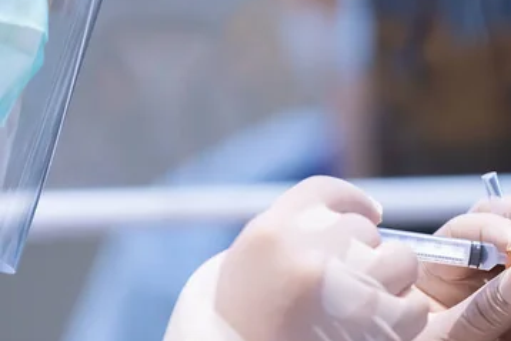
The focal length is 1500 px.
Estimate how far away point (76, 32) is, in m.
0.657
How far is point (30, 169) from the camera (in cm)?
64.8
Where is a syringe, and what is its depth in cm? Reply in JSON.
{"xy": [448, 250], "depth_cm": 69.6}
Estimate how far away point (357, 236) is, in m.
0.666
